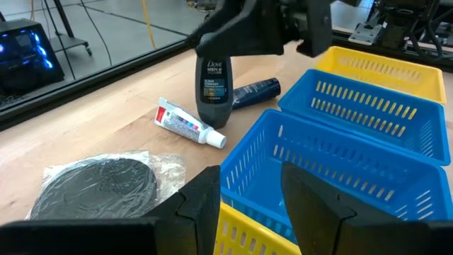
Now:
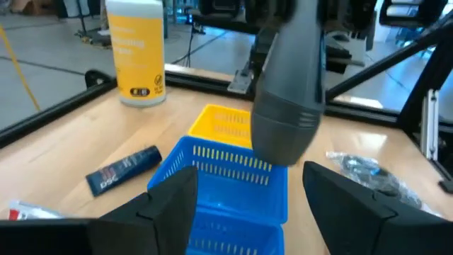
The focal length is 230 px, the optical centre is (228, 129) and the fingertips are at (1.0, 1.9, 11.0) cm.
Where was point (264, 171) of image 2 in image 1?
[402, 118]
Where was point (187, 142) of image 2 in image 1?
[314, 76]
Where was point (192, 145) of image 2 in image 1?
[317, 81]
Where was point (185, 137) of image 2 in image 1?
[312, 70]
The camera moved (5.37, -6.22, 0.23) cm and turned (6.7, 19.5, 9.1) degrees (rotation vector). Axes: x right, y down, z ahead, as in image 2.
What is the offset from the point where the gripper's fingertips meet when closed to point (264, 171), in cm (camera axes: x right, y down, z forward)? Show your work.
Same point in image 1: (402, 118)
Lens distortion: small
Without the rotation = (402, 118) rotated by (-6.7, -19.5, -9.1) degrees = (300, 127)
Disparity in y = 127 - 171 = -44 px
Pixels from centre = 127 - 129 = -2 px
Depth = (focal length × move down - pixels from centre × move ahead) / disparity = (230 × (-6.22) - (-2) × 0.23) / (-44) = (-1430.6 - (-0.46)) / (-44) = -1430.14 / (-44) = 32.5 cm
Right of the camera = (x - centre x) × depth / focal length = (264 - 228) × 32.5 / 230 = 5.1 cm
Down from the camera = (y - centre y) × depth / focal length = (171 - 129) × 32.5 / 230 = 5.9 cm
From the fingertips = (right, down, depth) - fingertips = (5.1, 5.9, 32.5) - (1.0, 1.9, 11.0) = (4.1, 4.0, 21.5) cm
Is that point where the fingertips would close? no
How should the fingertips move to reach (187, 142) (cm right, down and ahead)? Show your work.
Same point in image 1: (314, 76)
Lens distortion: small
Without the rotation = (314, 76) rotated by (-6.7, -19.5, -9.1) degrees = (225, 100)
Disparity in y = 100 - 142 = -42 px
Pixels from centre = 100 - 129 = -29 px
Depth = (focal length × move down - pixels from centre × move ahead) / disparity = (230 × (-6.22) - (-29) × 0.23) / (-42) = (-1430.6 - (-6.67)) / (-42) = -1423.93 / (-42) = 33.9 cm
Right of the camera = (x - centre x) × depth / focal length = (187 - 228) × 33.9 / 230 = -6.0 cm
Down from the camera = (y - centre y) × depth / focal length = (142 - 129) × 33.9 / 230 = 1.9 cm
From the fingertips = (right, down, depth) - fingertips = (-6.0, 1.9, 33.9) - (1.0, 1.9, 11.0) = (-7.0, 0.0, 22.9) cm
Is that point where the fingertips would close? no
